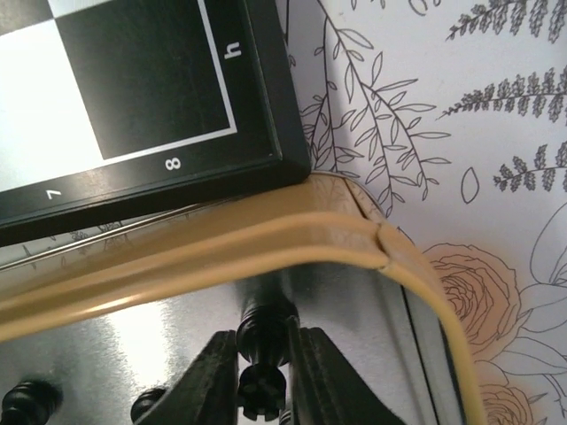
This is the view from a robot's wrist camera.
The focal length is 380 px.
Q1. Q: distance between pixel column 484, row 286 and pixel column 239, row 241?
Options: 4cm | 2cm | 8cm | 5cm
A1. 8cm

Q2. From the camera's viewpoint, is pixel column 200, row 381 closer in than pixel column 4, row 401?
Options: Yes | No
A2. Yes

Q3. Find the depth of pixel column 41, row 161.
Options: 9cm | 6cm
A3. 9cm

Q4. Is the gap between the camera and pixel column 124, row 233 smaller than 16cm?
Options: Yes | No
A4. Yes

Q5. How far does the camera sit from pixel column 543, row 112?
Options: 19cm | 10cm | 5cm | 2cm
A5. 10cm

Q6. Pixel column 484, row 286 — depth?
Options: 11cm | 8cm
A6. 11cm

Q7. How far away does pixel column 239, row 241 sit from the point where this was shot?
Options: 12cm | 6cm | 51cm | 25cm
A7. 6cm

